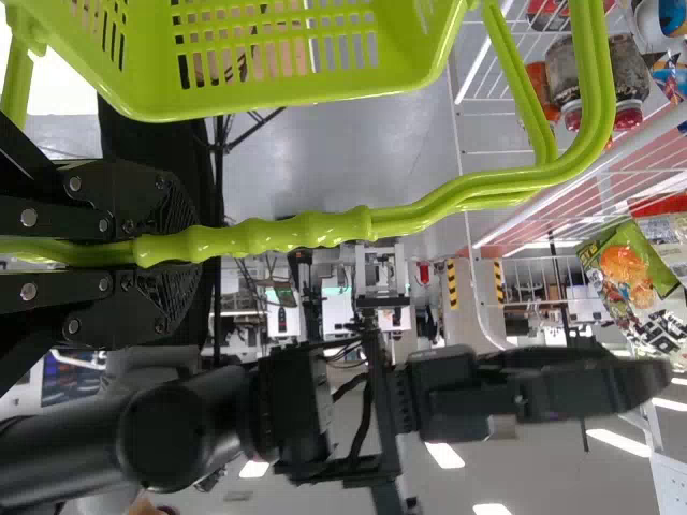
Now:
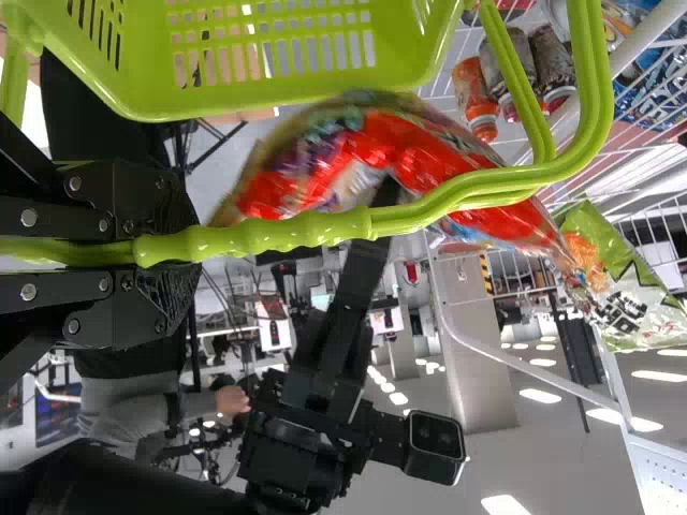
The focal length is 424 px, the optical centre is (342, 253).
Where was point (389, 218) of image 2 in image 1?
moved
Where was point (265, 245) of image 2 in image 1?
moved
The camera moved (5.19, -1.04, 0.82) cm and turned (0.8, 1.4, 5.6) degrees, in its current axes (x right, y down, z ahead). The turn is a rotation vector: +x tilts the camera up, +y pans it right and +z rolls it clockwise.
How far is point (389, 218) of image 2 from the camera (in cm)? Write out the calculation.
Match in image 1: it moved, so can't triangulate
Estimated depth ≈ 14.5 cm
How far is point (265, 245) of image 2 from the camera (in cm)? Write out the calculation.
Match in image 1: it moved, so can't triangulate
Estimated depth ≈ 14.1 cm
